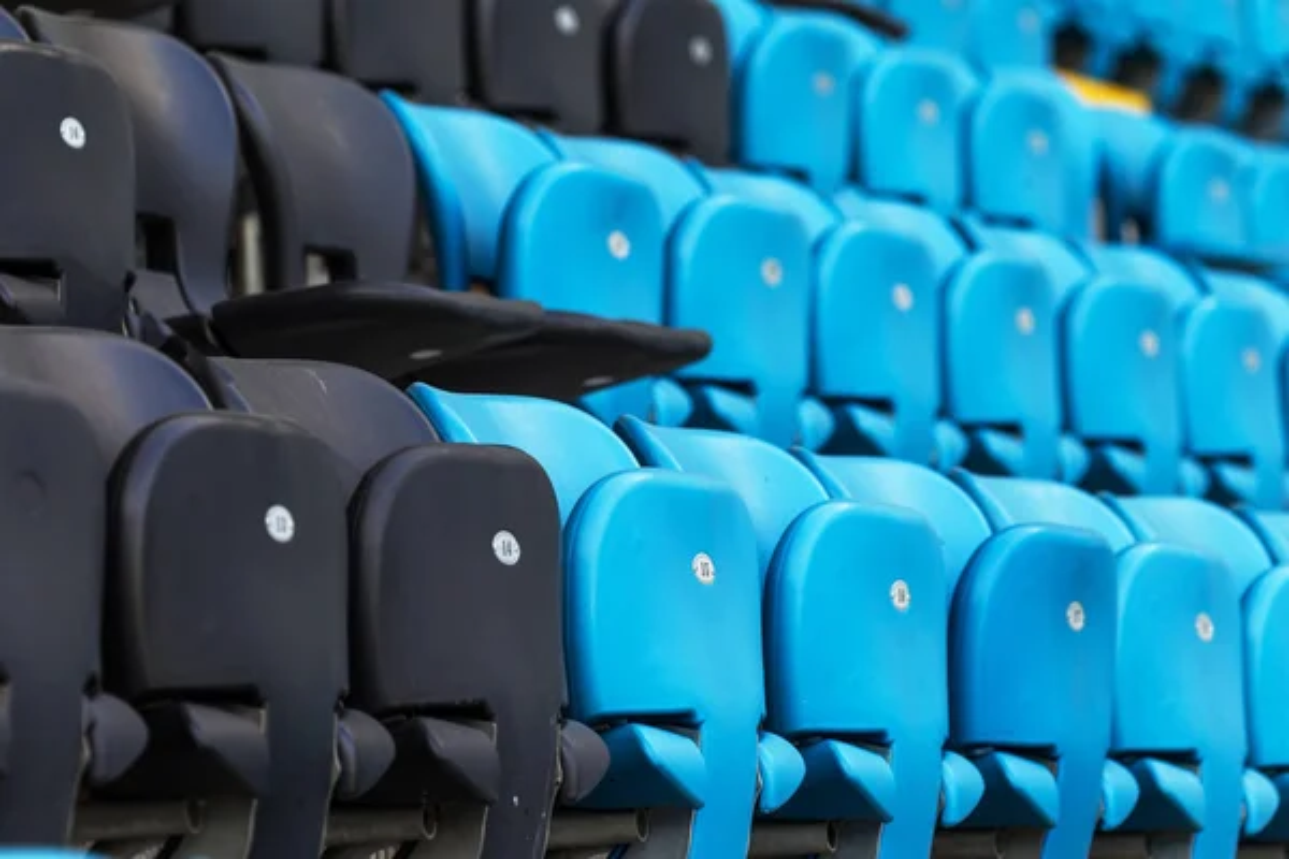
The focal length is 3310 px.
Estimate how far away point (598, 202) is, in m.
6.070
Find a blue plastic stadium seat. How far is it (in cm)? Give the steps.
Pixel: (652, 621)
Opposite edges: (548, 402), (746, 840)
Span in the image = √((746 - 548)² + (840 - 402)²) = 481 px
Actual span ≈ 68.0 cm
Distance = focal length · actual span / span in the image = 3310 · 68.0 / 481 = 467.9 cm
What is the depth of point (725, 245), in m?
6.356
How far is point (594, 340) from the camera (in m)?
5.391
